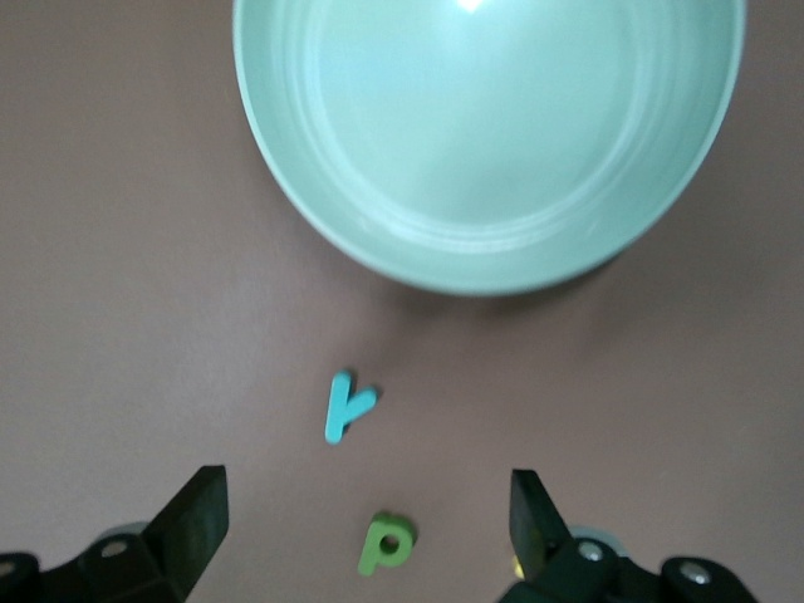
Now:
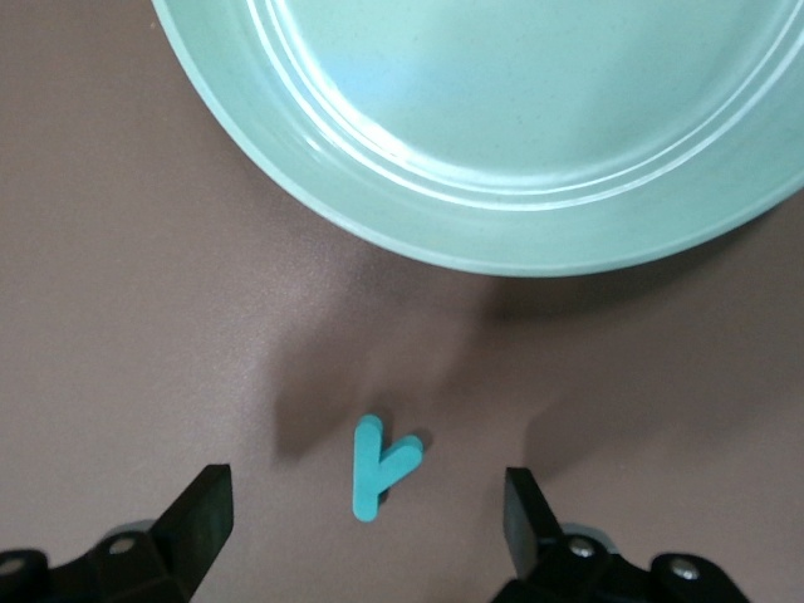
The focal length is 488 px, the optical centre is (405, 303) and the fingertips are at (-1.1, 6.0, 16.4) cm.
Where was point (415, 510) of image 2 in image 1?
[368, 438]
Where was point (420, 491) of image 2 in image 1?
[373, 425]
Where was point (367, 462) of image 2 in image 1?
[338, 403]
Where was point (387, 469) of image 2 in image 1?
[351, 408]
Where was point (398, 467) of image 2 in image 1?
[359, 408]
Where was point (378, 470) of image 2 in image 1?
[345, 409]
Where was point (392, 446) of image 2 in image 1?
[356, 393]
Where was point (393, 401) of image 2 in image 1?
[359, 363]
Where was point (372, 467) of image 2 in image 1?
[341, 407]
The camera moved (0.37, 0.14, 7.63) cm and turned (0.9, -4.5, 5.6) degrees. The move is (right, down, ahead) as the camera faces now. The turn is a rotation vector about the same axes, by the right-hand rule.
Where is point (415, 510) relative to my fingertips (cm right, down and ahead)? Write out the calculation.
Same point in image 1: (368, 438)
Lens distortion: small
Without the rotation = (368, 438) rotated by (-0.9, 4.5, -5.6) degrees = (420, 447)
Parallax in y = 447 - 510 = -63 px
Pixels from centre = 447 - 303 = 144 px
Depth = (focal length * move down - pixels from centre * move ahead) / parallax = (488 * 0.14 - 144 * 7.63) / (-63) = (68.32 - 1098.72) / (-63) = -1030.4 / (-63) = 16.4 cm
Right of the camera = (x - centre x) * depth / focal length = (415 - 405) * 16.4 / 488 = 0.3 cm
Down from the camera = (y - centre y) * depth / focal length = (510 - 303) * 16.4 / 488 = 7.0 cm
From the fingertips = (right, down, depth) - fingertips = (0.3, 7.0, 16.4) - (-1.1, 6.0, 16.4) = (1.4, 1.0, 0.0) cm
Between the fingers? yes
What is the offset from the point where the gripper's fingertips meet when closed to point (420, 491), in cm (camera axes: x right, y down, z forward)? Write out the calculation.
Same point in image 1: (373, 425)
Lens distortion: small
Without the rotation = (373, 425) rotated by (-0.9, 4.5, -5.6) degrees = (424, 434)
Parallax in y = 434 - 491 = -57 px
Pixels from centre = 434 - 303 = 131 px
Depth = (focal length * move down - pixels from centre * move ahead) / parallax = (488 * 0.14 - 131 * 7.63) / (-57) = (68.32 - 999.53) / (-57) = -931.21 / (-57) = 16.3 cm
Right of the camera = (x - centre x) * depth / focal length = (420 - 405) * 16.3 / 488 = 0.5 cm
Down from the camera = (y - centre y) * depth / focal length = (491 - 303) * 16.3 / 488 = 6.3 cm
From the fingertips = (right, down, depth) - fingertips = (0.5, 6.3, 16.3) - (-1.1, 6.0, 16.4) = (1.6, 0.3, -0.1) cm
Between the fingers? yes
